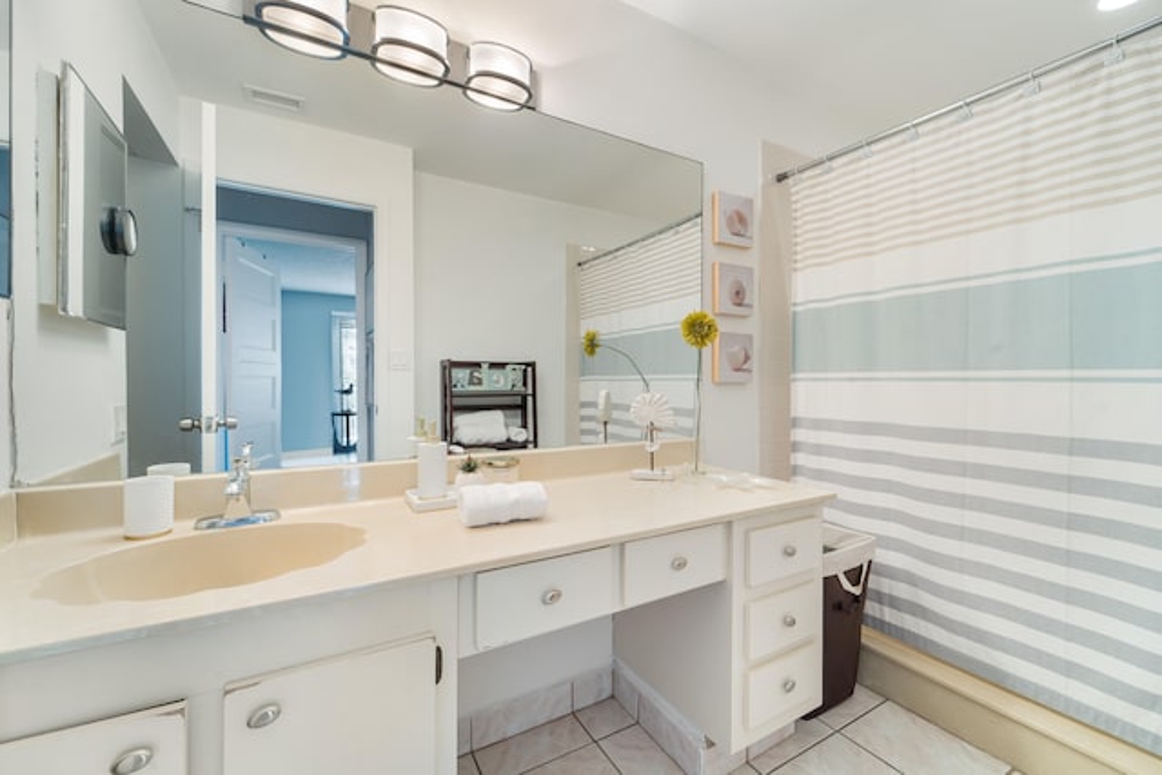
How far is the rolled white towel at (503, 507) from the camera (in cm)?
104.3
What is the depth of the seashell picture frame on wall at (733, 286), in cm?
184.6
